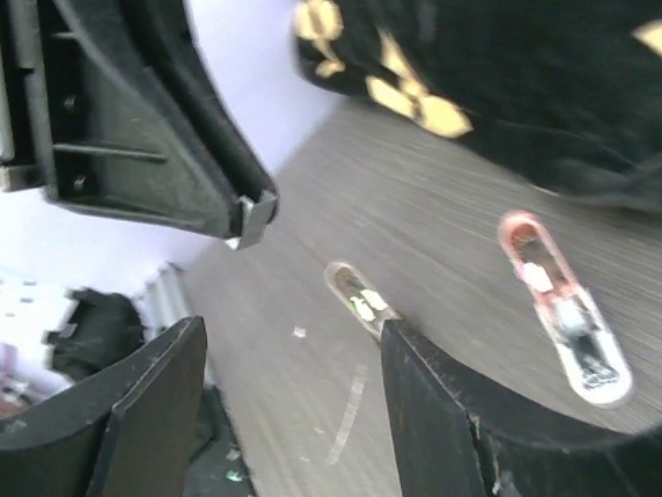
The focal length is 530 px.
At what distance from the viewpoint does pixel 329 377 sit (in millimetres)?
432

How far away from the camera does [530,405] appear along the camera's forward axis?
3.38 inches

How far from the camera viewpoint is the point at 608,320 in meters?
0.312

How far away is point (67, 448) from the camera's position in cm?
6.0

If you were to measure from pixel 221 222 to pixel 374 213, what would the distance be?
0.373 m

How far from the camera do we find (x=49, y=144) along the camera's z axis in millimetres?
190

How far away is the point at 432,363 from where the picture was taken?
10.6cm

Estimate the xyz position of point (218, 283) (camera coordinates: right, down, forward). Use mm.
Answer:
(-144, 45, 674)

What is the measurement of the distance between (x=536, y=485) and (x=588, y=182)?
29.1 cm

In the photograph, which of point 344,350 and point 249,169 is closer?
point 249,169

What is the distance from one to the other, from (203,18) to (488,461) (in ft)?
2.455

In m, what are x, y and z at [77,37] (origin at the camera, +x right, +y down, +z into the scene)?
(-0.084, -0.070, 0.173)

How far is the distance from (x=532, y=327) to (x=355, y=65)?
388 mm

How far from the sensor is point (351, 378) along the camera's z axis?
1.361ft

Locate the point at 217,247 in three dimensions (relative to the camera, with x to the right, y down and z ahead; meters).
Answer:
(-0.161, -0.002, 0.747)

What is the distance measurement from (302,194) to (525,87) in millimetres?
363

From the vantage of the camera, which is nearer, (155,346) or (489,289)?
(155,346)

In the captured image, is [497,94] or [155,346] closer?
[155,346]

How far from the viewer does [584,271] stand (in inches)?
13.50

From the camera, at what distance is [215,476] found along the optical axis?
44.3 cm

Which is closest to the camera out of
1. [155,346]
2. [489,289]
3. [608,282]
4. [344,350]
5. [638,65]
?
[155,346]

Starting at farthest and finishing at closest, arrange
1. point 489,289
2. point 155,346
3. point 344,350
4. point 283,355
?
point 283,355
point 344,350
point 489,289
point 155,346

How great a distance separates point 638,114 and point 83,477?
30.5 cm
